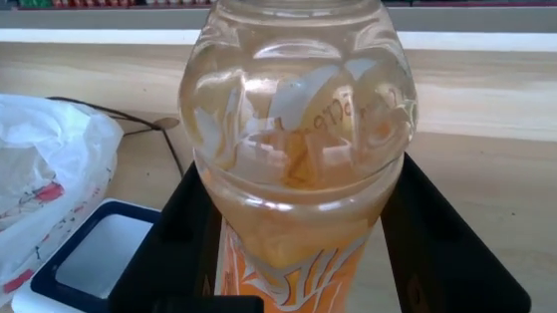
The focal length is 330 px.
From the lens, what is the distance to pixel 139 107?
621 millimetres

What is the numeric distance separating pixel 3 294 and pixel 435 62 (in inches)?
21.63

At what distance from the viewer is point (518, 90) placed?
17.68 inches

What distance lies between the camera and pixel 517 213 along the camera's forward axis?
0.361 metres

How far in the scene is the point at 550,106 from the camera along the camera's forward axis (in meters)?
0.450

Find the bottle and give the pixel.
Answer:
(297, 165)

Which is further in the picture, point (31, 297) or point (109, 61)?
point (109, 61)

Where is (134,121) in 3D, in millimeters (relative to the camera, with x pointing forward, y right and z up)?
(580, -258, 63)

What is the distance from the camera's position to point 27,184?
43.4 cm

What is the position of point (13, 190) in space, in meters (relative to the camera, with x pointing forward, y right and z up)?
(0.427, -0.352, -0.046)

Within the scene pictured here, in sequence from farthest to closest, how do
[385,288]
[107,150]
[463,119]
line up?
1. [463,119]
2. [107,150]
3. [385,288]

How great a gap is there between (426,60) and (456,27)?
0.112 meters

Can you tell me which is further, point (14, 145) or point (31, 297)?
point (14, 145)

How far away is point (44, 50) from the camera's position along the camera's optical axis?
612 millimetres

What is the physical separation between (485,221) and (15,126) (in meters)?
0.613

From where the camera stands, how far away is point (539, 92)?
1.457 feet

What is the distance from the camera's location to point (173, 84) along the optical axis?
58.2 cm
